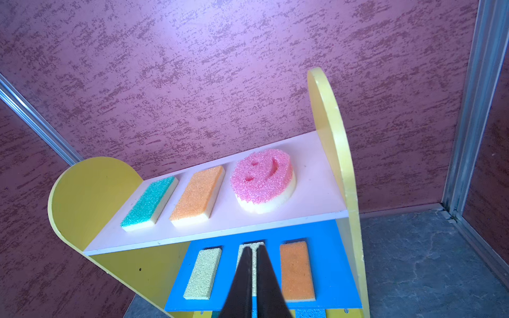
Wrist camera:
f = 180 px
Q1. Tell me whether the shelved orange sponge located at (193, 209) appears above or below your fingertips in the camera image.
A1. Above

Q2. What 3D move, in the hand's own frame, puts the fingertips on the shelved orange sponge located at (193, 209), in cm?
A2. Left: 9.2 centimeters; down: 12.0 centimeters; forward: 16.5 centimeters

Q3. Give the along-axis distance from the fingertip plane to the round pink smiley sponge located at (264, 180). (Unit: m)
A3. 0.153 meters

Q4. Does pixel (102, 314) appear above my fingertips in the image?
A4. No

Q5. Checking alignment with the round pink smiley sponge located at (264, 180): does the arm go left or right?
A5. Right

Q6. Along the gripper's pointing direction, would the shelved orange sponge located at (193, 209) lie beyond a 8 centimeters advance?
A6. Yes

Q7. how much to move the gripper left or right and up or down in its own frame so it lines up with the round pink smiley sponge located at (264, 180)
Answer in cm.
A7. Right: 2.2 centimeters; down: 6.0 centimeters

